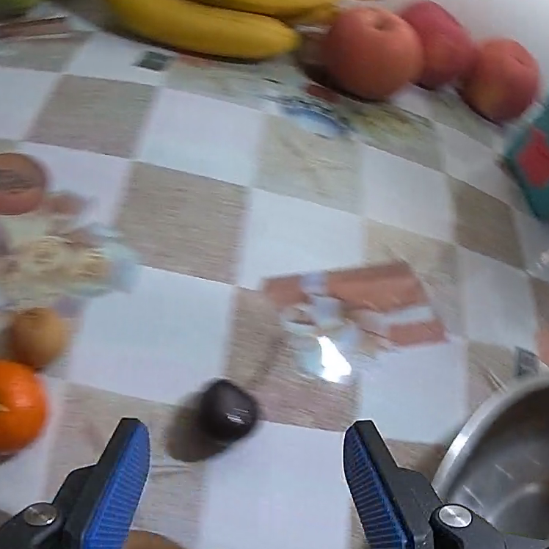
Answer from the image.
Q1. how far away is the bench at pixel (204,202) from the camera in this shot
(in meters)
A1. About 0.232 meters

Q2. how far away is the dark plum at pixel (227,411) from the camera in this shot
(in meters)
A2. About 0.175 meters

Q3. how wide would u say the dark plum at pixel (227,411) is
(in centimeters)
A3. About 2.6 centimeters

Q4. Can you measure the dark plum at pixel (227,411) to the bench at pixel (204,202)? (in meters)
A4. About 0.113 meters

